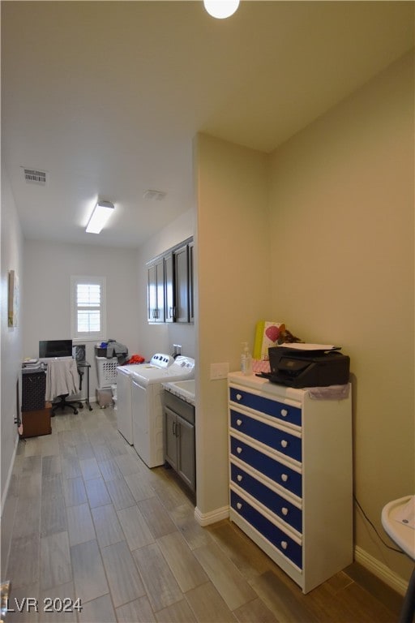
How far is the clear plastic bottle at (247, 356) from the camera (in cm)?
215.2
